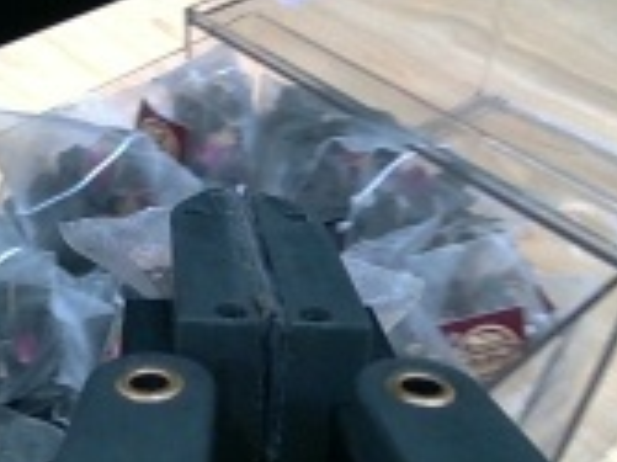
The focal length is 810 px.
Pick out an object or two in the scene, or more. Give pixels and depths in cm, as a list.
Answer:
- bags (1, 290): 17.4 cm
- box (589, 31): 36.8 cm

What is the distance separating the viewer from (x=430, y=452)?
6.7cm

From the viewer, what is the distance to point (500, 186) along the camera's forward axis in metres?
0.200

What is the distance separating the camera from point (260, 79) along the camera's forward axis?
0.234 m

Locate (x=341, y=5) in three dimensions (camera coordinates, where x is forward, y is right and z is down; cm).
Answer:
(30.0, 1.1, -8.3)

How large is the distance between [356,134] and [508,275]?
0.052 meters

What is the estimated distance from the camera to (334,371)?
83 mm

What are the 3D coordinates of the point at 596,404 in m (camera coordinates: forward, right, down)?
(0.234, 0.077, 0.047)

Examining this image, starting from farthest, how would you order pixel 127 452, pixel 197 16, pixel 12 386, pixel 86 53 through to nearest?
pixel 86 53, pixel 197 16, pixel 12 386, pixel 127 452

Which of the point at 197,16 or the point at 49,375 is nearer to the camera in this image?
the point at 49,375

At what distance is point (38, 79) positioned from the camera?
0.419 metres

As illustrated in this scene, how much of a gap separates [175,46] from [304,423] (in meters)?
0.397

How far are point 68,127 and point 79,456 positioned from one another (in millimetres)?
145

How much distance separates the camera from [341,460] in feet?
0.264

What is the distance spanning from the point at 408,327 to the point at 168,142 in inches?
3.26

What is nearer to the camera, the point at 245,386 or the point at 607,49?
the point at 245,386

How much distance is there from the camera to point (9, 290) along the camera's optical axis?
17.4 centimetres

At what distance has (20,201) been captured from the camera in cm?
20.1
